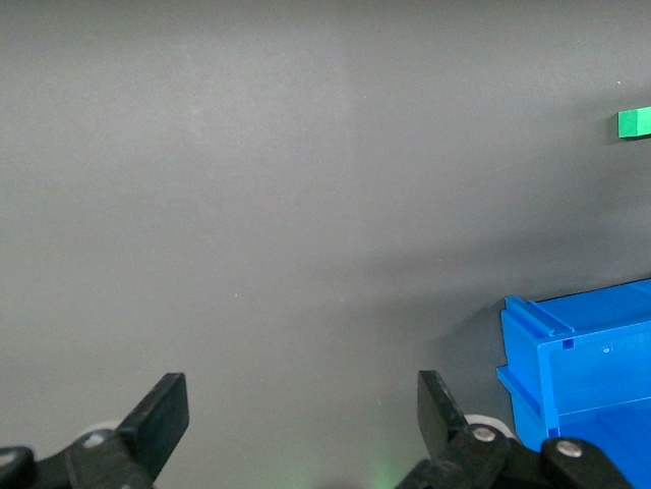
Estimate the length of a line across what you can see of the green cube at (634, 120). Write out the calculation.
Actual size ≈ 3.8 cm
Endpoints: (634, 109), (634, 139)
Size in pixels = 139 - 109 = 30 px
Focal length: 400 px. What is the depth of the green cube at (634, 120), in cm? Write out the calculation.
Distance from the camera = focal length × actual size / size in pixels = 400 × 3.8 / 30 = 50.7 cm
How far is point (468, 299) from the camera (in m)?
0.599
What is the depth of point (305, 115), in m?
0.540
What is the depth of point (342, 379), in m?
0.627
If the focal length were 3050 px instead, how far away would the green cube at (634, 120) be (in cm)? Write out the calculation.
Distance from the camera = focal length × actual size / size in pixels = 3050 × 3.8 / 30 = 386.3 cm
